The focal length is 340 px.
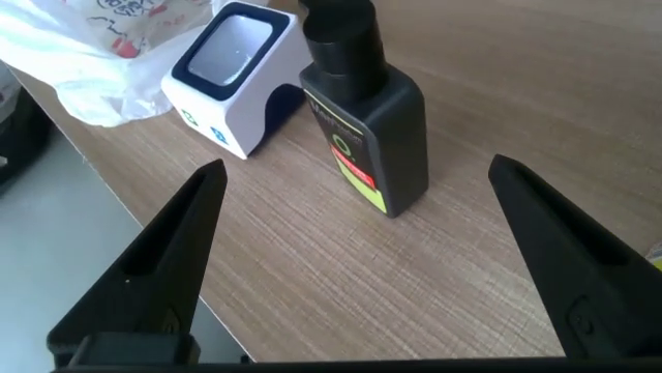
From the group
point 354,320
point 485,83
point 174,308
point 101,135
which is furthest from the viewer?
point 101,135

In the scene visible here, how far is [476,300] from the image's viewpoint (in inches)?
7.62

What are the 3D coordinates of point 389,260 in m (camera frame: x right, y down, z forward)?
(0.038, 0.049, 0.218)

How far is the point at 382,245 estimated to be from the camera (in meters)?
0.224

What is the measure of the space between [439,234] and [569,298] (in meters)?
0.139

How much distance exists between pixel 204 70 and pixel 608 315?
11.26 inches

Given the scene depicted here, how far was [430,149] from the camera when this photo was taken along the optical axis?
0.823ft

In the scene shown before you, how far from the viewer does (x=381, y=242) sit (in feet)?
0.738

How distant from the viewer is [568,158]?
22.2 centimetres

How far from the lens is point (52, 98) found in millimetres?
432

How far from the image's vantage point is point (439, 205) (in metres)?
0.228

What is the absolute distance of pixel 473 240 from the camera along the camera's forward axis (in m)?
0.211

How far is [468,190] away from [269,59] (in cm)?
17.1

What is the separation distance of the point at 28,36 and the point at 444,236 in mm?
379

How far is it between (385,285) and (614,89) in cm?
21.5

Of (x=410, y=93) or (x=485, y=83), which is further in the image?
(x=485, y=83)

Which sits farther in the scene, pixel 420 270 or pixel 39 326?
pixel 39 326

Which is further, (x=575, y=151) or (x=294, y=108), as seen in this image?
(x=294, y=108)

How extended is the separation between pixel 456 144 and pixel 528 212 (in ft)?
0.525

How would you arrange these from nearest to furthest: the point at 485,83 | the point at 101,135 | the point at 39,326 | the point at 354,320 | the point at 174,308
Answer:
the point at 174,308 → the point at 354,320 → the point at 485,83 → the point at 101,135 → the point at 39,326

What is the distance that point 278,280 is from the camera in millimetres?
230

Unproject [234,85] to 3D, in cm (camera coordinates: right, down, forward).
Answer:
(-7.2, -7.4, 25.2)

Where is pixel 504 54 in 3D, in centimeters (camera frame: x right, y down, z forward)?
(14.5, -10.9, 28.1)
